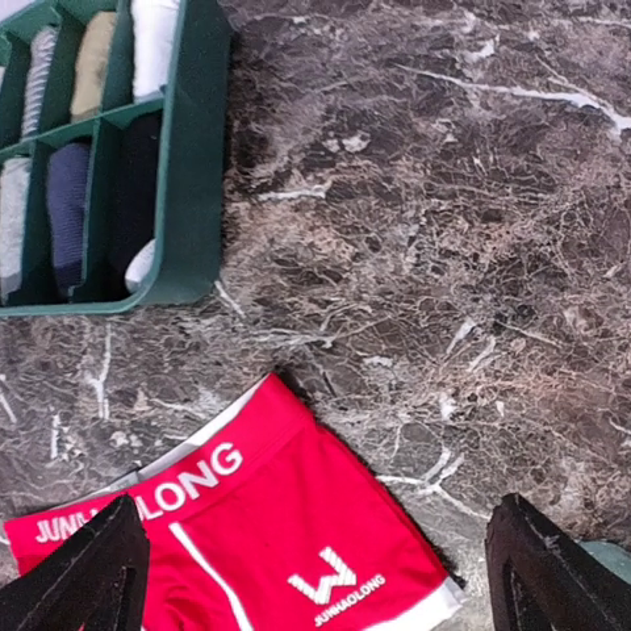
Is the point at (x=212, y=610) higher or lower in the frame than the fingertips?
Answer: In the frame, the point at (x=212, y=610) appears lower than the fingertips.
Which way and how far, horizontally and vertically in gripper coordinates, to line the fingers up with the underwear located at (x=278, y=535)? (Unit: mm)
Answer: Move 23mm left and 147mm down.
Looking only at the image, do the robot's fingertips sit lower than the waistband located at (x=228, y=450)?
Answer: Yes.
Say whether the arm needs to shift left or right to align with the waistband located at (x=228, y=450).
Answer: It's left for the waistband located at (x=228, y=450).
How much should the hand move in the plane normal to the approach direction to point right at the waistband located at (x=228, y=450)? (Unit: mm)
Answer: Shift 54mm left and 104mm down.
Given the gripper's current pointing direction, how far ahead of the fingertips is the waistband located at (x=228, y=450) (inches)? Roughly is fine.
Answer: Around 6in to go.
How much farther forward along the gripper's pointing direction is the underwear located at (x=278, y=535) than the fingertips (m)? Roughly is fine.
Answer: Close to 0.11m.
